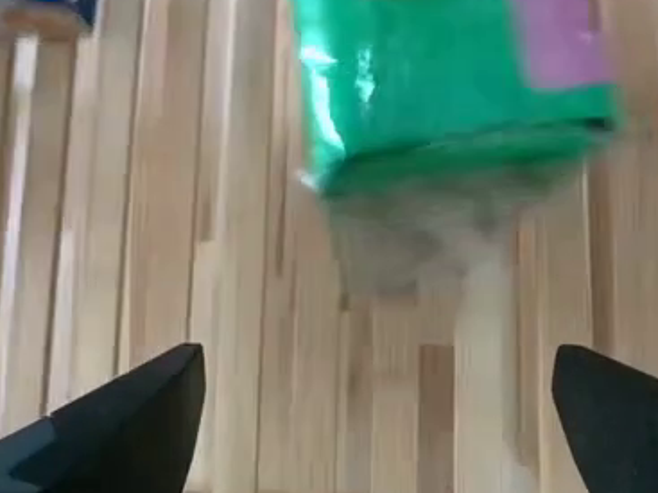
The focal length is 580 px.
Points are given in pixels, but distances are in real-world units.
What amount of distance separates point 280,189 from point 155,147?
0.052m

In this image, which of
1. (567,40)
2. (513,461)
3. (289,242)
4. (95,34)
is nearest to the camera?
(567,40)

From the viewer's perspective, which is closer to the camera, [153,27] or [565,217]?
[565,217]

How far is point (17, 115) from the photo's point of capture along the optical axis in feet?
0.761

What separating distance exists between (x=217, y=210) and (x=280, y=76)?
0.055m

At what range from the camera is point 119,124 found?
22.5cm

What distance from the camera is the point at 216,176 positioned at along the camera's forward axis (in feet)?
0.707

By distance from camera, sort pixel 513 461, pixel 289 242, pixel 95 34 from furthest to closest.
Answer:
pixel 95 34 > pixel 289 242 > pixel 513 461

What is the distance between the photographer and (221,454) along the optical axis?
0.197m

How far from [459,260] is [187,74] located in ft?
0.407

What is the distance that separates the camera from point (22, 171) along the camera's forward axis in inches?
8.96

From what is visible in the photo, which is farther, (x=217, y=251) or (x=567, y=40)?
(x=217, y=251)

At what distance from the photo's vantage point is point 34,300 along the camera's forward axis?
217 millimetres

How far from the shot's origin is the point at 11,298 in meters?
0.219

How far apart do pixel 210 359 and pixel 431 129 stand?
0.147m

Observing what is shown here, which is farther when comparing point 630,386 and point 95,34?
point 95,34

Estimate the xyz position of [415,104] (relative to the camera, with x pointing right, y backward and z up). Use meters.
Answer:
(0.012, -0.080, 0.019)

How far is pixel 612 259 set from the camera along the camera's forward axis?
7.56 inches

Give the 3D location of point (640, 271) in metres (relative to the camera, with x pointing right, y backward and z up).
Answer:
(0.103, -0.190, -0.008)

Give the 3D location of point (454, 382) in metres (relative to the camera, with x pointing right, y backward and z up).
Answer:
(0.042, -0.191, -0.045)

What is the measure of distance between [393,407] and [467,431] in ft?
0.083

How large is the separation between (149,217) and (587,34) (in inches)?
6.75

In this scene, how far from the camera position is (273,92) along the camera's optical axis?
0.714ft
